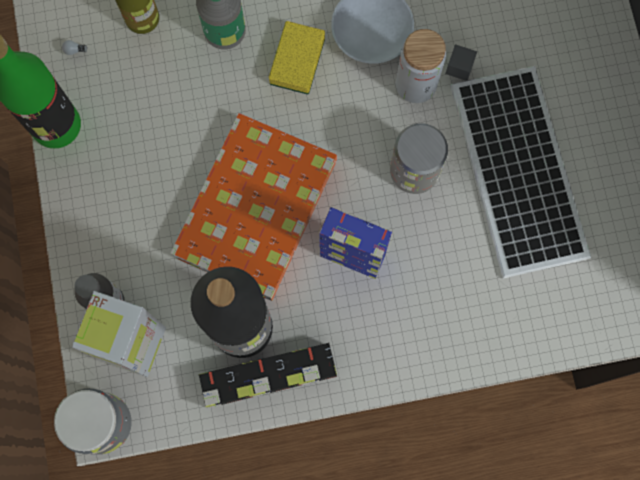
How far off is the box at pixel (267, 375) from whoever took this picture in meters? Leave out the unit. 1.40
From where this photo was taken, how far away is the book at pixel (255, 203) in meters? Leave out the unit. 1.46
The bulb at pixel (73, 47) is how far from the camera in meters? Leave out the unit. 1.52
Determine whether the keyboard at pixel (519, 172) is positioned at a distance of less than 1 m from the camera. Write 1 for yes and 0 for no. 0
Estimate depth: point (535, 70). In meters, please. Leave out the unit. 1.52
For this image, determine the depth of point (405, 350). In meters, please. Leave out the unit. 1.44
